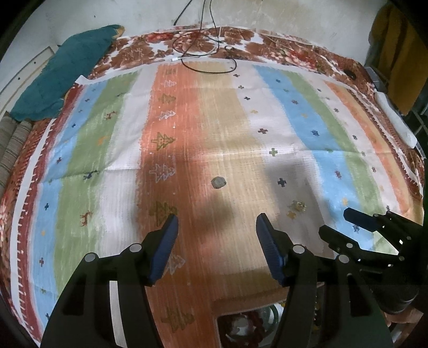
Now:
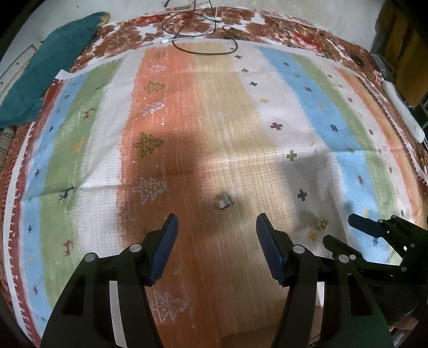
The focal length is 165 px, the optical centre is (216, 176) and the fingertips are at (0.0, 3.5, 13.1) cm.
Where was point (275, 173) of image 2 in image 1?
[259, 164]
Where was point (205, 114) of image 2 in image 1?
[206, 121]
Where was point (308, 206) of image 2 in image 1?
[287, 191]
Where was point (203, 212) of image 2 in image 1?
[202, 190]
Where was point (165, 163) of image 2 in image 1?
[175, 154]
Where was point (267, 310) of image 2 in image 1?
[253, 276]
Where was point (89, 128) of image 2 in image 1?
[112, 126]
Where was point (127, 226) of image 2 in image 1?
[142, 198]
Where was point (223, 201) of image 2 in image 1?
[217, 182]
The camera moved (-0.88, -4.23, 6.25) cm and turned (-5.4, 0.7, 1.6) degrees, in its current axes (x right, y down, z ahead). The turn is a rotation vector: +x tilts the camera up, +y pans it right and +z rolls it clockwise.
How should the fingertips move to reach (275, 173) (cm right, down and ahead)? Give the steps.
Same point in image 1: (259, 164)
Lens distortion: small
With the camera's turn undone = (259, 164) rotated by (5.4, -0.7, -1.6) degrees = (257, 147)
Disparity in y = 147 − 173 = -26 px
Pixels from centre = 147 − 176 = -29 px
Depth = (focal length × move down − pixels from centre × move ahead) / disparity = (165 × (-4.23) − (-29) × 6.25) / (-26) = (-697.95 − (-181.25)) / (-26) = -516.7 / (-26) = 19.9 cm
Right of the camera ≈ 7.4 cm
Down from the camera ≈ -0.5 cm
Offset = (right, down, depth) − fingertips = (7.4, -0.5, 19.9) − (0.0, 3.5, 13.1) = (7.4, -4.0, 6.8) cm
Would closing now pinch that exact spot? no
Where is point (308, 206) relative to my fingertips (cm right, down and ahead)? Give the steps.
Same point in image 1: (287, 191)
Lens distortion: too large to triangulate
Depth by eye ≈ 18.9 cm
Right of the camera ≈ 12.0 cm
Down from the camera ≈ 3.9 cm
Offset = (right, down, depth) − fingertips = (12.0, 3.9, 18.9) − (0.0, 3.5, 13.1) = (12.0, 0.4, 5.8) cm
Would closing now pinch that exact spot? no
